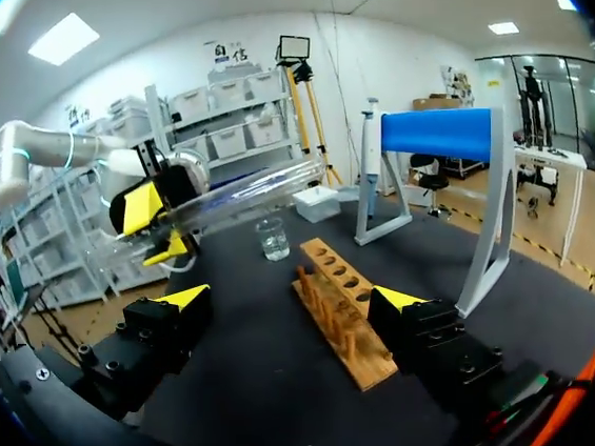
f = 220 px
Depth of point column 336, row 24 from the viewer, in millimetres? 2028 mm
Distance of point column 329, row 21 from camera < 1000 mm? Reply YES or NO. NO
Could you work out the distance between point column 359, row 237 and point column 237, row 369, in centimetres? 36.3 cm
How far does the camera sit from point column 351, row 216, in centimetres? 63.1 cm
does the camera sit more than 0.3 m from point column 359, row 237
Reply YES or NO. YES
